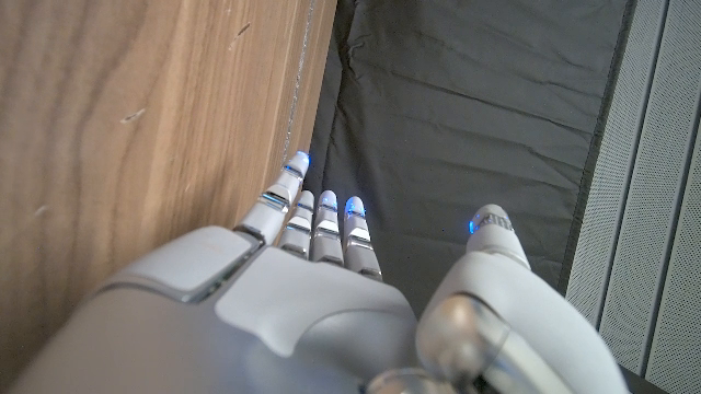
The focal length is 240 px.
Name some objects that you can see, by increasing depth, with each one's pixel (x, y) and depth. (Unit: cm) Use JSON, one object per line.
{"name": "dark gray fabric sheet", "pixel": [431, 114], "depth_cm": 66.0}
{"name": "gray perforated metal panel", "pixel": [588, 277], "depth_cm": 123.8}

